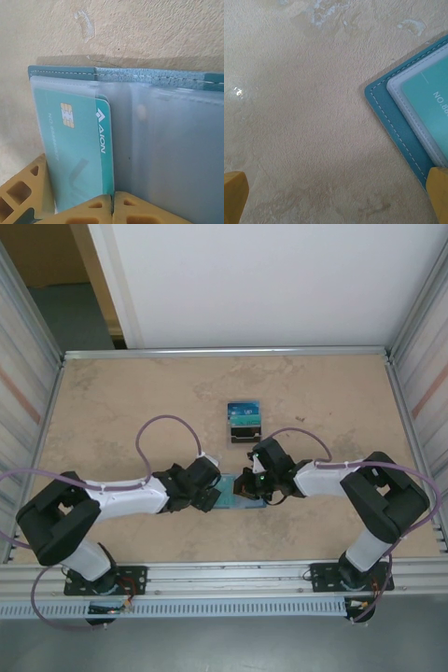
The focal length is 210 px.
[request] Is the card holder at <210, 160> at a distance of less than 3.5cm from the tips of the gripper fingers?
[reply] No.
